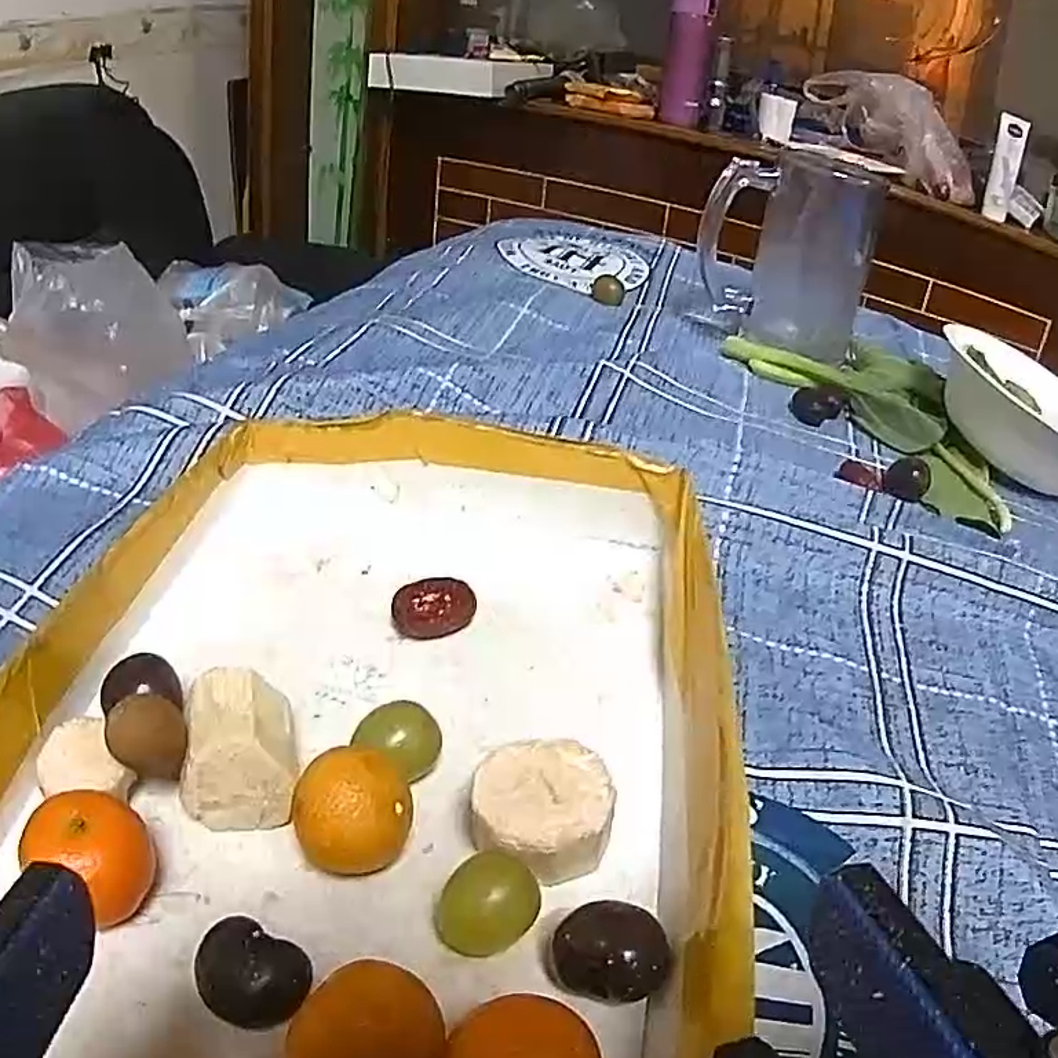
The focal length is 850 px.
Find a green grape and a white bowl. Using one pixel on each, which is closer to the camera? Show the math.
Green grape: at (491, 901), depth ≈ 19.8 cm
White bowl: at (1057, 441), depth ≈ 38.7 cm
Compare the depths: 19.8 < 38.7
Closer: green grape
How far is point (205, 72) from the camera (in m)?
1.40
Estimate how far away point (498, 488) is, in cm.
33.8
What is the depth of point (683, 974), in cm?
18.1
